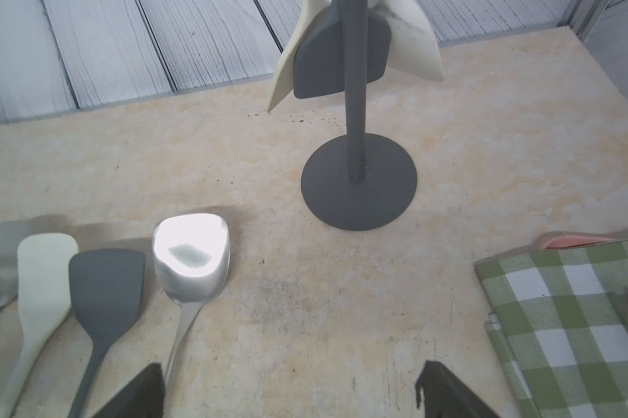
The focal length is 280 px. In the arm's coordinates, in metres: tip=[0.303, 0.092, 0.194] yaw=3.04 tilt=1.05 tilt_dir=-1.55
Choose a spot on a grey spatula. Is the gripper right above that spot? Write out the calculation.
Grey spatula: pixel (319, 56)
Going straight down, the gripper lands at: (342, 390)
Error right in the image ≈ 0.012 m (as if seen from straight overhead; perspective puts the point's pixel left of the landing spot)
Error up in the image ≈ 0.209 m
Image right, in the arm's axes = (cos(yaw), sin(yaw)) = (cos(3.04), sin(3.04)) = (-0.995, 0.101)
Image up, in the arm's axes = (-sin(yaw), cos(yaw)) = (-0.101, -0.995)
Move = error right * image right + error up * image up = 0.012 * (-0.995, 0.101) + 0.209 * (-0.101, -0.995) = (-0.033, -0.207) m
New position = tip + move = (0.303, 0.092) + (-0.033, -0.207) = (0.270, -0.115) m
Distance to move = sqrt((-0.033)^2 + (-0.207)^2) = 0.210 m
Lined up (within 0.02 m)? 0.210 >= 0.02, so no
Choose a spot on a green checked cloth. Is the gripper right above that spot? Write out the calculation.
Green checked cloth: pixel (594, 388)
Going straight down, the gripper lands at: (342, 390)
Error right in the image ≈ 0.180 m
Error up in the image ≈ 0.001 m
Image right, in the arm's axes = (cos(yaw), sin(yaw)) = (cos(3.04), sin(3.04)) = (-0.995, 0.101)
Image up, in the arm's axes = (-sin(yaw), cos(yaw)) = (-0.101, -0.995)
Move = error right * image right + error up * image up = 0.180 * (-0.995, 0.101) + 0.001 * (-0.101, -0.995) = (-0.179, 0.017) m
New position = tip + move = (0.303, 0.092) + (-0.179, 0.017) = (0.124, 0.109) m
Distance to move = sqrt((-0.179)^2 + 0.017^2) = 0.180 m
Lined up (within 0.02 m)? 0.180 >= 0.02, so no
